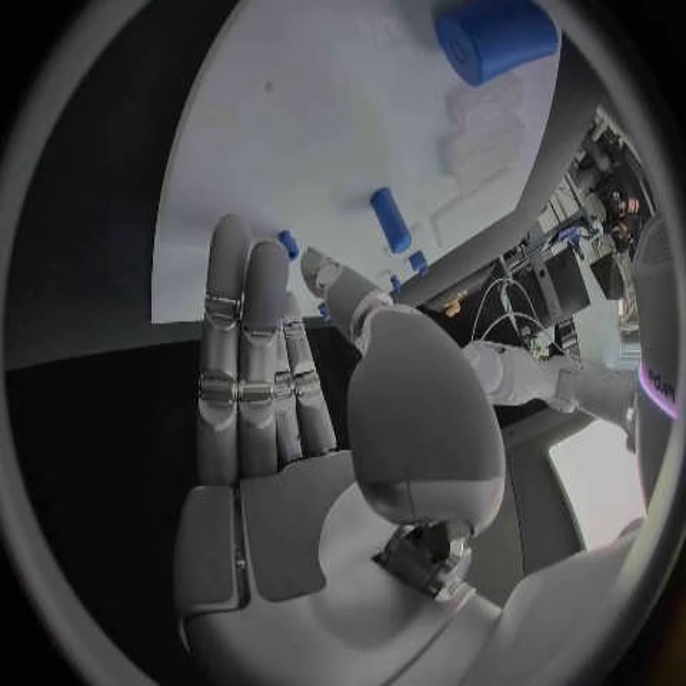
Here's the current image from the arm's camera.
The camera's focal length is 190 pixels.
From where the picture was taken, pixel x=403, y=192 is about 5.4 in away.
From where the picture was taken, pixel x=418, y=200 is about 6.0 in away.
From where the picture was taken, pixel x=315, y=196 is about 4.3 in away.
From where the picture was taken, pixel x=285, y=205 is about 4.2 in away.
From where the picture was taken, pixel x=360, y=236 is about 6.8 in away.
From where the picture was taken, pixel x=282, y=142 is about 2.8 in away.
